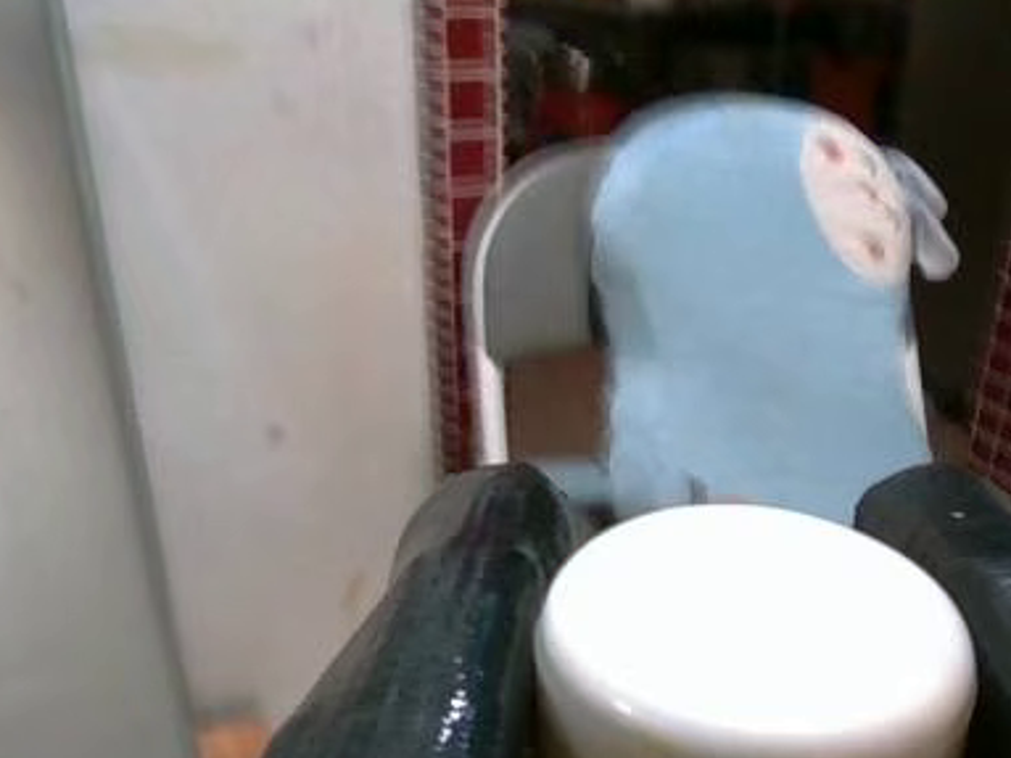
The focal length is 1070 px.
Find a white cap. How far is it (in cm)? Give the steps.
Position in the image: (756, 682)
Edge pixels: (542, 744), (962, 744)
Size in pixels = 962 - 542 = 420 px
Actual size ~ 2.5 cm
Distance from the camera = focal length * actual size / size in pixels = 1070 * 2.5 / 420 = 6.4 cm
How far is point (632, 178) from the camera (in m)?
0.930
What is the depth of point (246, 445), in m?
1.009
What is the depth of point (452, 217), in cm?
99.2
